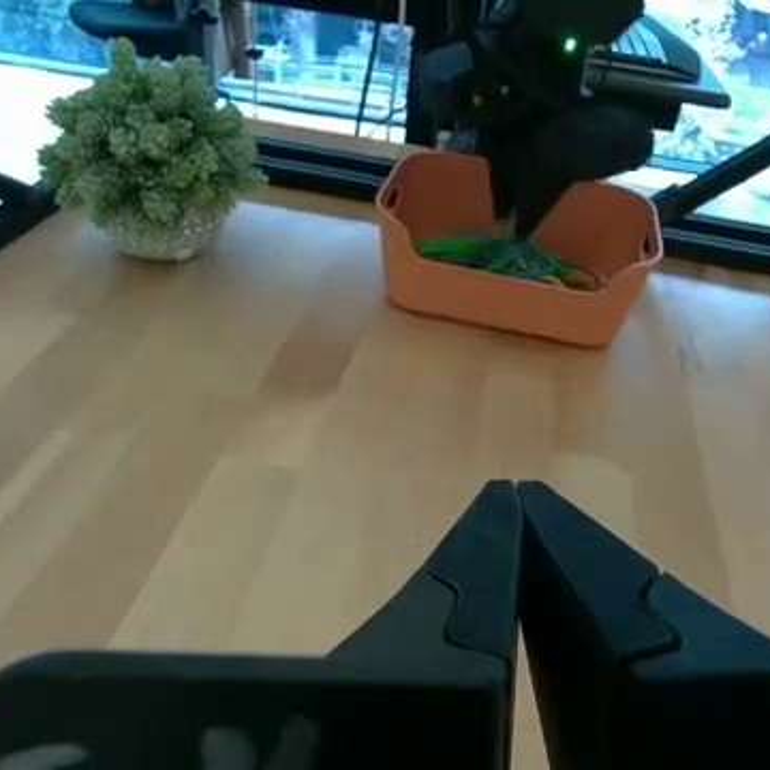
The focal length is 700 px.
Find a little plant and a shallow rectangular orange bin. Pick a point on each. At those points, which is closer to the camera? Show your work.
Little plant: pixel (150, 157), depth ~ 44.6 cm
Shallow rectangular orange bin: pixel (597, 232), depth ~ 57.6 cm
Depths: 44.6 < 57.6
Closer: little plant
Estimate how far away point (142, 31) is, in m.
2.454
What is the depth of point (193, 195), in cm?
48.2
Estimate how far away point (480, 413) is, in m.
0.441
